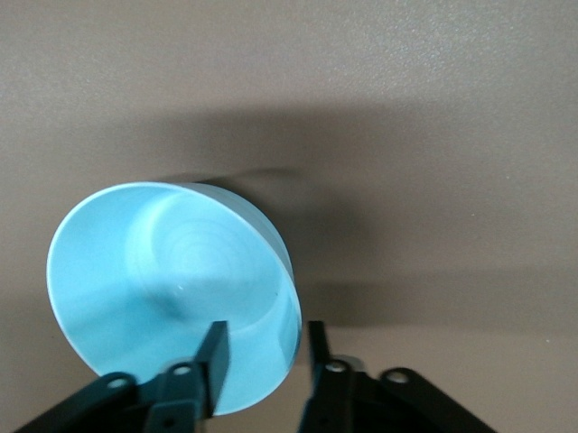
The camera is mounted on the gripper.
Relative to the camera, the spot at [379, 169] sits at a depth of 0.160 meters.
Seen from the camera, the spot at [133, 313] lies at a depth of 0.194 meters.
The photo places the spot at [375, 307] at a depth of 0.183 meters.
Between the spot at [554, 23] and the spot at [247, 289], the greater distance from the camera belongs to the spot at [247, 289].
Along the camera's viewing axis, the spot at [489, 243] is 0.162 meters out.
